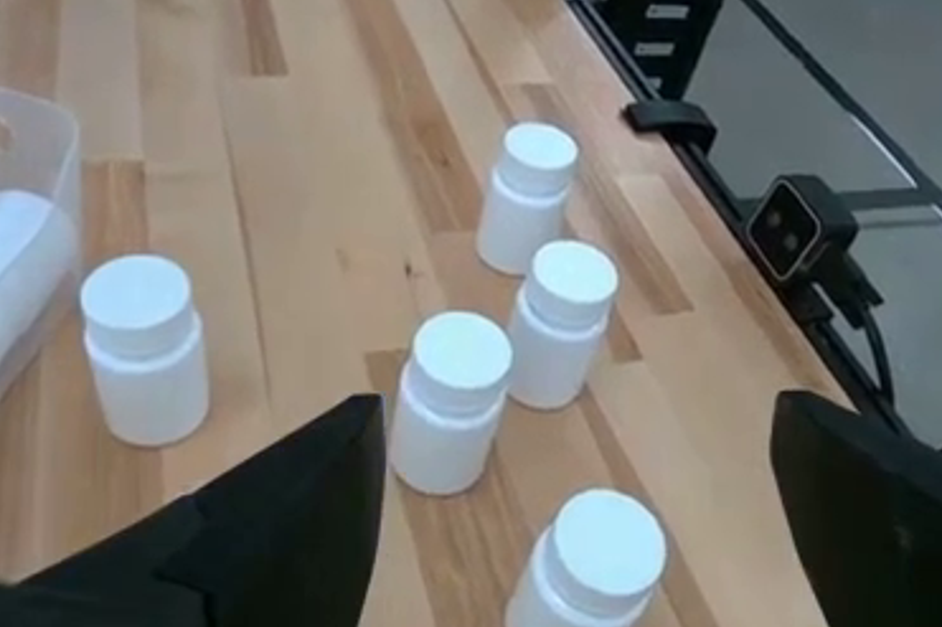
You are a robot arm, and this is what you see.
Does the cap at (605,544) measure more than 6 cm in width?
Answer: no
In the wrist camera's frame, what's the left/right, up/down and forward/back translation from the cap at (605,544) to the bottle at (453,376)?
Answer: left by 4.9 cm; up by 4.8 cm; forward by 3.4 cm
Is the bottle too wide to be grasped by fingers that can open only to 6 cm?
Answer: no
